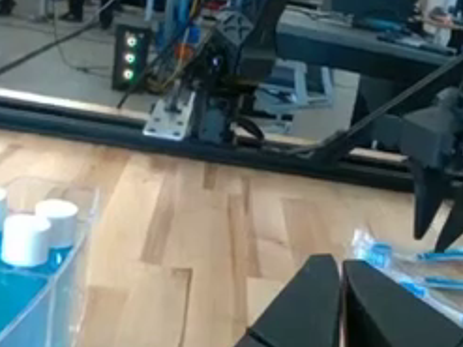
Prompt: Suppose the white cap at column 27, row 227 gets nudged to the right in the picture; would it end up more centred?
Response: yes

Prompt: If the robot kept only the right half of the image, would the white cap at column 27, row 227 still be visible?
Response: no

